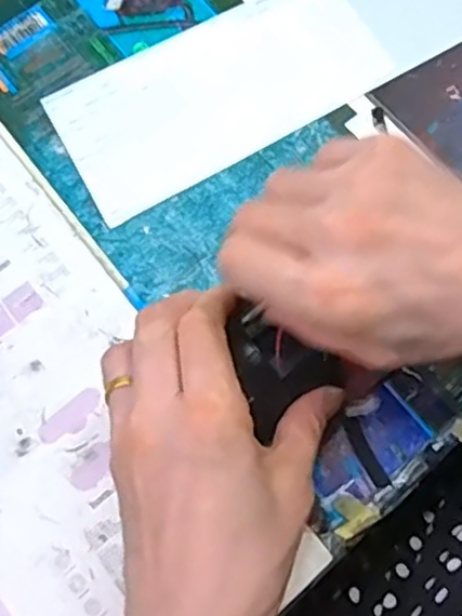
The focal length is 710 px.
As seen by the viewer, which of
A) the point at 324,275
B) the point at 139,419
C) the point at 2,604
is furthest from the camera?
the point at 2,604

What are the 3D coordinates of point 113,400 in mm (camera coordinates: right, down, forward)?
(-51, 39, 328)

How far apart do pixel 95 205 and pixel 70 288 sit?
0.051 meters

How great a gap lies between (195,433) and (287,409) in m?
0.066

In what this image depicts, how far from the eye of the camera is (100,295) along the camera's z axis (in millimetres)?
413

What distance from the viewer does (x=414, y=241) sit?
0.266m

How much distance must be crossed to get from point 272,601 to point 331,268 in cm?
12.8

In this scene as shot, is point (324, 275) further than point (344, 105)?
No

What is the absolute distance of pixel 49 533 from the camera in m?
0.386

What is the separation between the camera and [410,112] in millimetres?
420

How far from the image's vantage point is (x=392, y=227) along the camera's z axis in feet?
0.876

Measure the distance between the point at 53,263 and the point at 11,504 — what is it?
12.9 centimetres

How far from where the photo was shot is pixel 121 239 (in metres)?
0.423

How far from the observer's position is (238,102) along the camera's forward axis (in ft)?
1.427

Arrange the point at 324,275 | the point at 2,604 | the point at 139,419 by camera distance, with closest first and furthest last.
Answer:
the point at 324,275 → the point at 139,419 → the point at 2,604

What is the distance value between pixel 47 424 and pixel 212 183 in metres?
0.162

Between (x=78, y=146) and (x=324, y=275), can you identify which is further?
(x=78, y=146)

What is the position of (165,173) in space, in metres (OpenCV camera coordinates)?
(-0.040, -0.083, 0.430)

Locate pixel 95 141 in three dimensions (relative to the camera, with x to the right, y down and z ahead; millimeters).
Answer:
(-82, -103, 436)

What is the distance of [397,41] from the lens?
43.5cm

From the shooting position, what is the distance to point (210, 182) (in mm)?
427

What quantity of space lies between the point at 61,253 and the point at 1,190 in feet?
0.189

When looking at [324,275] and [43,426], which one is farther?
[43,426]
